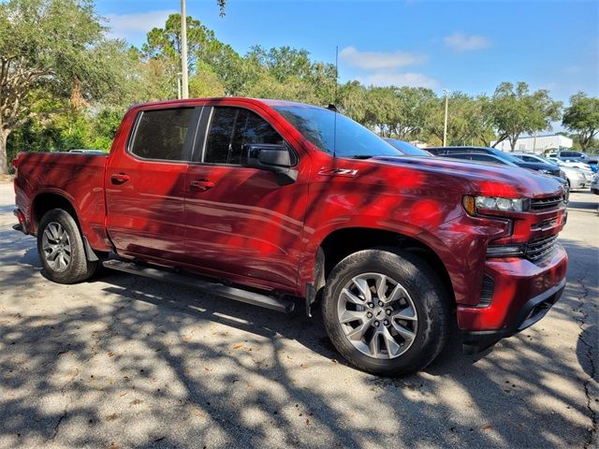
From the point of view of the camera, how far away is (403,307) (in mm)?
3127

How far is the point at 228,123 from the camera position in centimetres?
391

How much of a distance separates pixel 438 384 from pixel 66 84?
24.3m

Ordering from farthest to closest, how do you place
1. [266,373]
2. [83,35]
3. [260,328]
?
[83,35] > [260,328] > [266,373]

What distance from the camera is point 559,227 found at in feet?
11.0

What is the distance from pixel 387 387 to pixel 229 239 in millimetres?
1616

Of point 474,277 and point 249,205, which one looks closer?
point 474,277

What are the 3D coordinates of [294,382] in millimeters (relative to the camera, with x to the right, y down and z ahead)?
(-34, 1053, 3145)

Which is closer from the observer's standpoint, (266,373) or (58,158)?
(266,373)

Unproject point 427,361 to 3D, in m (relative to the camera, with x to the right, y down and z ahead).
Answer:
(0.83, 0.89, 3.06)

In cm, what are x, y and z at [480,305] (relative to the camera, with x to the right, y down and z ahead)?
(109, 49, 284)

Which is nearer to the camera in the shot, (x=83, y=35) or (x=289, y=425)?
(x=289, y=425)

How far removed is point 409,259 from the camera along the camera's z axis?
3.07 metres

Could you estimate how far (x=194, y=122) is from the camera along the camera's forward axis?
4.08 meters

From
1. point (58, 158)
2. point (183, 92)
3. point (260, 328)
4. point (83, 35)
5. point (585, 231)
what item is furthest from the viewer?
point (83, 35)

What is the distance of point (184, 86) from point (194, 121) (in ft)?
36.2

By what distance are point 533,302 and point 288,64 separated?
72.3m

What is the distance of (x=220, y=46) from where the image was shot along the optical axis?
65.6 m

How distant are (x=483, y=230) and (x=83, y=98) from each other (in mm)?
24911

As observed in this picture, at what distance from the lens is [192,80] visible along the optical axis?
150 feet

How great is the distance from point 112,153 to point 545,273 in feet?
12.5

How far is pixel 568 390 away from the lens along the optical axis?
121 inches

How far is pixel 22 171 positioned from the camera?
5.36m
